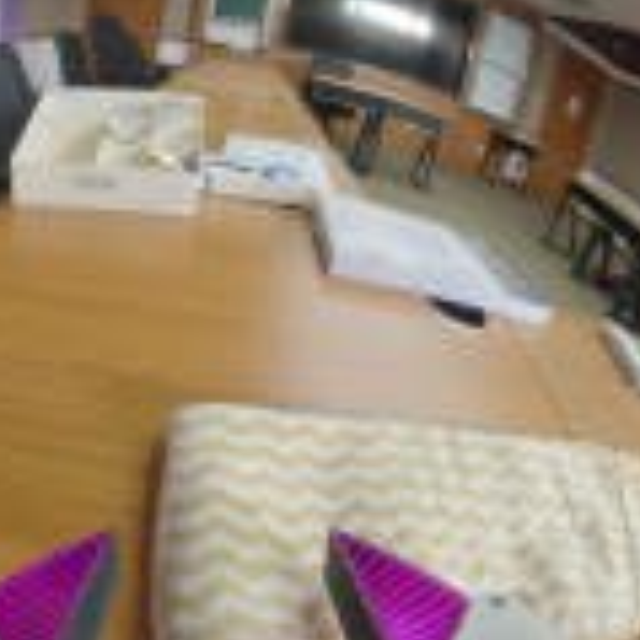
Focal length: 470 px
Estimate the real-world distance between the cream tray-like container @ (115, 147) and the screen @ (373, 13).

551.6 cm

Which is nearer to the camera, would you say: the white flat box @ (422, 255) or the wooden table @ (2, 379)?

the wooden table

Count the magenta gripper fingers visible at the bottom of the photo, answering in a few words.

Two gripper fingers

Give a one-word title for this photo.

Classroom

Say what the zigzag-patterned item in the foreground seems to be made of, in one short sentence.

It seems to be made of fabric.

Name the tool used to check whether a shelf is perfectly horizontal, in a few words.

A spirit level

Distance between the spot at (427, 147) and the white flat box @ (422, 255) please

394.6 cm

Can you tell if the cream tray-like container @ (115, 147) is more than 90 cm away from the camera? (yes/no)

no

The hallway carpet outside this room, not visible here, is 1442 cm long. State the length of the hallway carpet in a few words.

1442 cm

